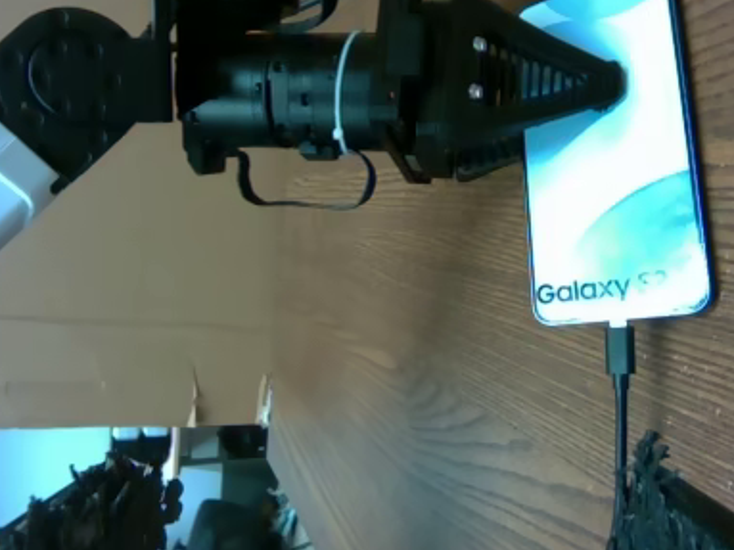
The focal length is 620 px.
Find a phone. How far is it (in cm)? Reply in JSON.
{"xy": [619, 263], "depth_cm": 27.0}
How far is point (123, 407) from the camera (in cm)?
87.6
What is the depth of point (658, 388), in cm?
26.8
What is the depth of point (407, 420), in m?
0.50
